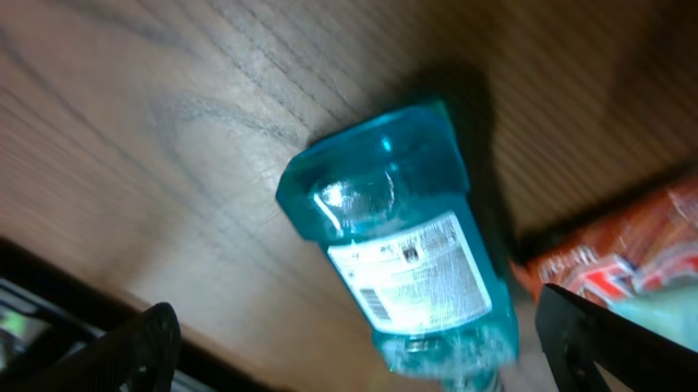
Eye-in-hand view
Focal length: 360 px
Give me the width of the white label at (410,273), please. 2.1 in
How far away from the viewer does the white label at (410,273) sit? 5.6 in
For this image, determine the depth of the bottle at (374,186). 4.9 in
